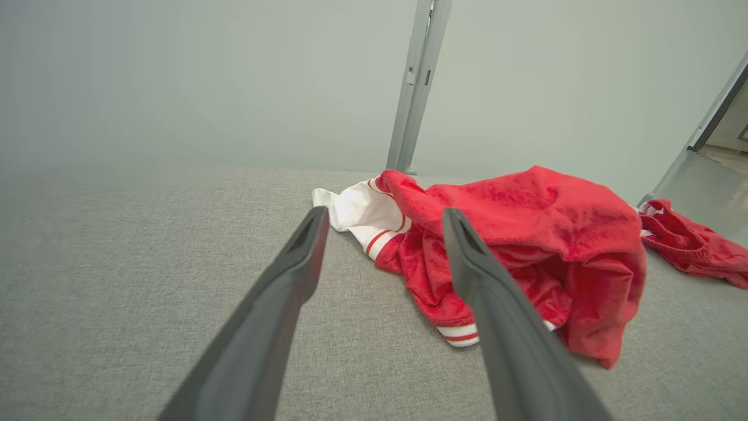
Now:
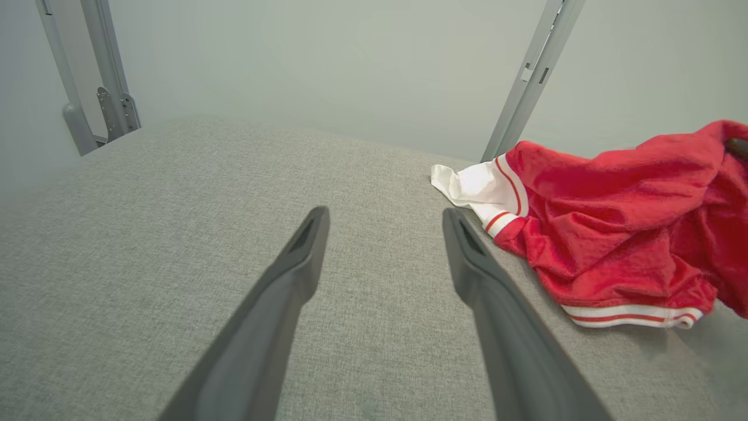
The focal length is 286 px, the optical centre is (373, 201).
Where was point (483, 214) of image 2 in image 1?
[362, 237]
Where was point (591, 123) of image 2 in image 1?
[477, 117]
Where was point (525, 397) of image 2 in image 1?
on the gripper
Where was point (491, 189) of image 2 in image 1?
[371, 209]
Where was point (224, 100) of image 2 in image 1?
[86, 136]
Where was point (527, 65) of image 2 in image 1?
[410, 69]
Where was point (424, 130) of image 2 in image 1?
[324, 142]
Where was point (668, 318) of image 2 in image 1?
hidden
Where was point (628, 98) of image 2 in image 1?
[504, 91]
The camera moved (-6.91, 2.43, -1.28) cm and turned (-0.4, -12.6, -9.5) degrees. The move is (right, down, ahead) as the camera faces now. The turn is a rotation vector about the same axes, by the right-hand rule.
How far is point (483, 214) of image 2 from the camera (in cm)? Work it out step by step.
Match in image 1: (362, 237)
Lens distortion: small
Corrected for the turn = (362, 237) rotated by (0.4, 12.6, 9.5) degrees = (419, 238)
Disparity in x = 419 − 483 = -64 px
Pixels from centre = 419 − 373 = 46 px
Depth = (focal length × move right − pixels from centre × move ahead) ÷ disparity = (286 × (-6.91) − 46 × (-1.28)) ÷ (-64) = (-1976.26 − (-58.88)) ÷ (-64) = -1917.38 ÷ (-64) = 30.0 cm
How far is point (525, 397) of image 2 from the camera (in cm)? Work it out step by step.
Match in image 1: it moves with the camera, so can't triangulate
Estimated depth ≈ 5.1 cm
